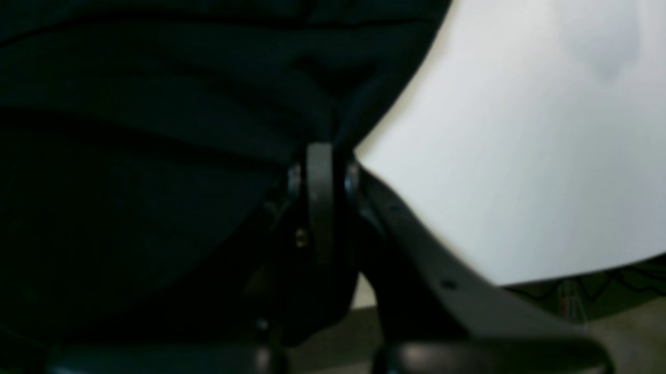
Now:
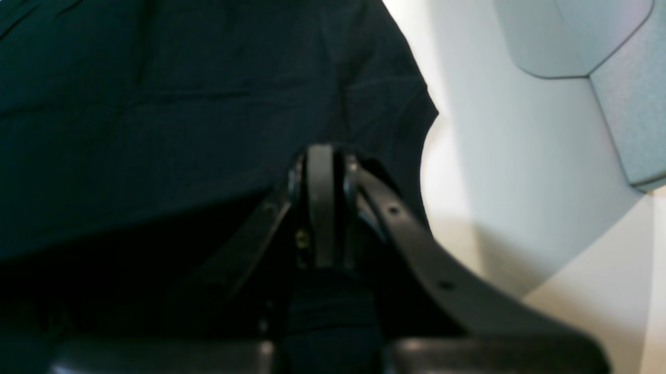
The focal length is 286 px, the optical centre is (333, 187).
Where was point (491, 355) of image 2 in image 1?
on the gripper
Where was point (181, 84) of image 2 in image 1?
out of view
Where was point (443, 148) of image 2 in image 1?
out of view
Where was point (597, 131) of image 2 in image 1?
out of view
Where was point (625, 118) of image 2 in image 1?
out of view
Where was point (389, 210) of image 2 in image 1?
on the gripper
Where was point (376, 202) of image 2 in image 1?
on the gripper
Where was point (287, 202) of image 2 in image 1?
on the gripper
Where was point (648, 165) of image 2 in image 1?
out of view
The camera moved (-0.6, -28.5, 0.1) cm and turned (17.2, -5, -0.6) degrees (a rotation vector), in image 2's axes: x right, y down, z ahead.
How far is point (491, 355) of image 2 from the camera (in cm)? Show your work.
Same point in image 1: it moves with the camera, so can't triangulate
Estimated depth ≈ 3.6 cm
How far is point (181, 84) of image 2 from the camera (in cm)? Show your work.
Same point in image 1: out of view, so can't triangulate
Estimated depth ≈ 23.6 cm
